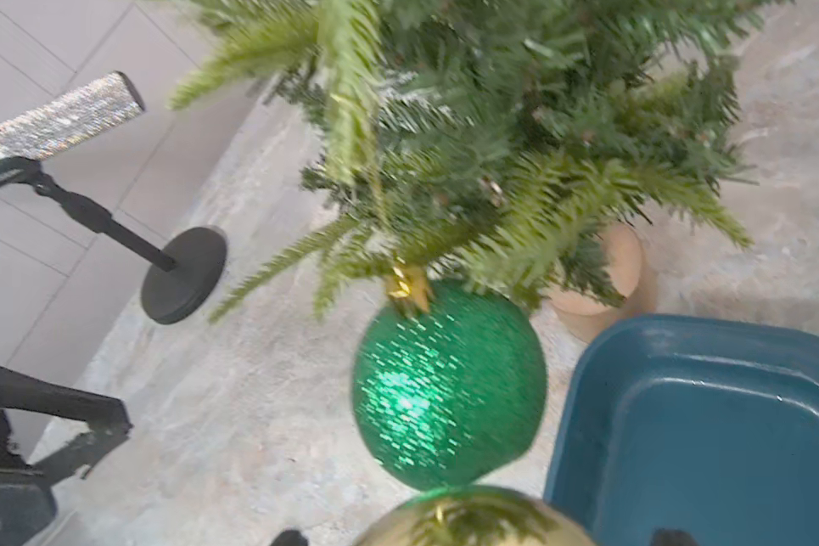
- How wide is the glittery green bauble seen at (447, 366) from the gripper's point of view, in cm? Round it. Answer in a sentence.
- The real width of the glittery green bauble seen at (447, 366) is roughly 5 cm.
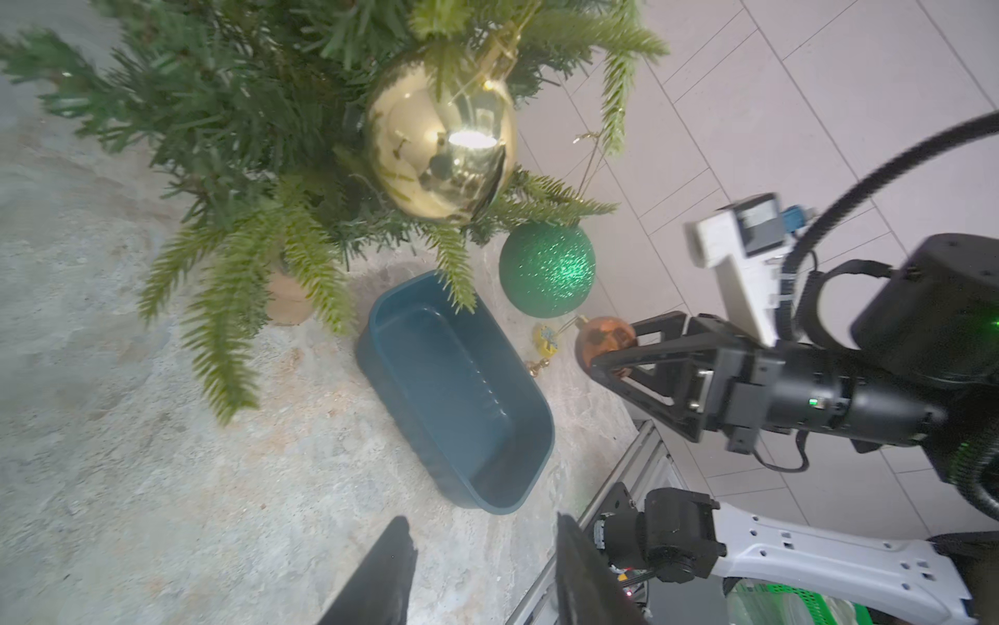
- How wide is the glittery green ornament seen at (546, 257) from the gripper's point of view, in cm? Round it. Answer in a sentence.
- The real width of the glittery green ornament seen at (546, 257) is roughly 5 cm.
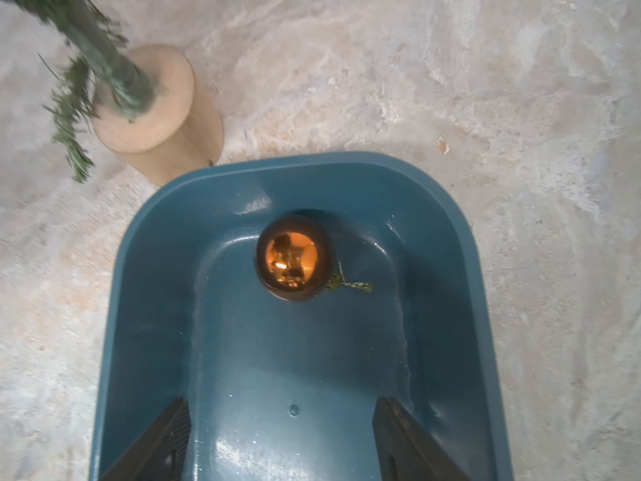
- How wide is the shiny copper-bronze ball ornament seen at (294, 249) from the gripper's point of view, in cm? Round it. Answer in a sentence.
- The real width of the shiny copper-bronze ball ornament seen at (294, 249) is roughly 5 cm.
